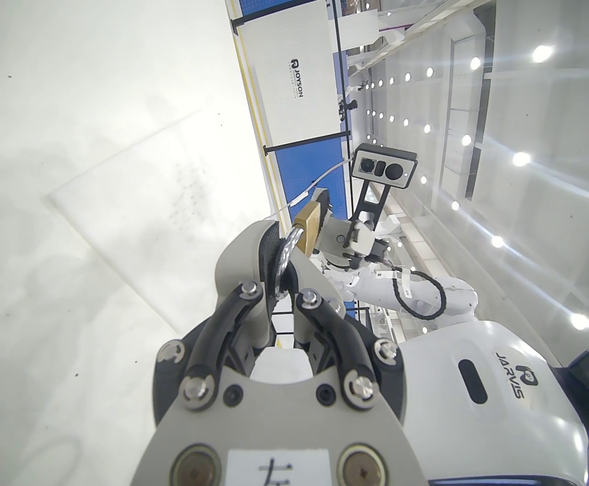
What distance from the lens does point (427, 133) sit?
254.24 inches

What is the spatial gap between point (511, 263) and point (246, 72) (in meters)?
6.640

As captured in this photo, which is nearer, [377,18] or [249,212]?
[249,212]

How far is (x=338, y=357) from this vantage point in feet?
0.227

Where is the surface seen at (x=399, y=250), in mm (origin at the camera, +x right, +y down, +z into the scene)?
(3862, 234, 7435)

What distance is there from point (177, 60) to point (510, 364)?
67.9 cm

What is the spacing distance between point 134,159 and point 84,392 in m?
0.210

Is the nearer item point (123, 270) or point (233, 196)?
point (123, 270)

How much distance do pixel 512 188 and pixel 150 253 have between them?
6.880 metres

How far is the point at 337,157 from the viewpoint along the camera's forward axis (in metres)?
2.956

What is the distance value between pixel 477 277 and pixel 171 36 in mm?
7673

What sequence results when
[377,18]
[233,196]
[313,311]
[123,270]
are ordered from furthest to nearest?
[377,18]
[233,196]
[123,270]
[313,311]

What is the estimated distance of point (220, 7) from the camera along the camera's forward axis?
44.4cm

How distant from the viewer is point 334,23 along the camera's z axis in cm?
217.1

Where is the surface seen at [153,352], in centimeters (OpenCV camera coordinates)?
(-14.0, 11.6, 22.7)

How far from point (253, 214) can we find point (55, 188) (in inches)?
16.93

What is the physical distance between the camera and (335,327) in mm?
77

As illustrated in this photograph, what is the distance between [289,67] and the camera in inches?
96.98

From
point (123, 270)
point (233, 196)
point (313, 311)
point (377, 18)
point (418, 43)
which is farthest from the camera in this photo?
point (418, 43)

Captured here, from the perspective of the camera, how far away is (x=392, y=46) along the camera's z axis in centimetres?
635.6

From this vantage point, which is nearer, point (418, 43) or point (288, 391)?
point (288, 391)

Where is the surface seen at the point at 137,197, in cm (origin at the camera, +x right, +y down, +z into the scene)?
(-15.2, -4.7, 22.0)

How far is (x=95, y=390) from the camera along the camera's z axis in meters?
0.164
